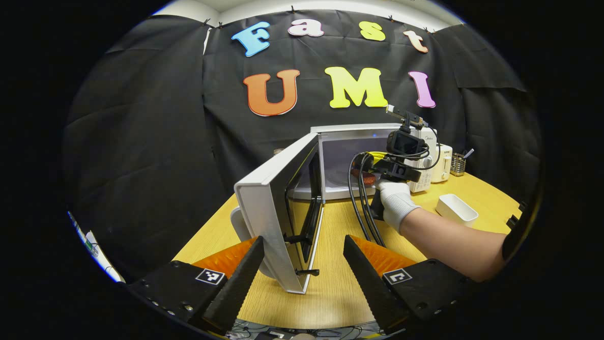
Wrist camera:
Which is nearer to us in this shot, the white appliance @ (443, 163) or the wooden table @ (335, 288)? The nearer one is the wooden table.
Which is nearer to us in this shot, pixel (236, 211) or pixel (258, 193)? The nearer one is pixel (258, 193).
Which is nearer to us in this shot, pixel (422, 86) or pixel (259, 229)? The nearer one is pixel (259, 229).
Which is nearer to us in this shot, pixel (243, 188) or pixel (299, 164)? The nearer one is pixel (243, 188).
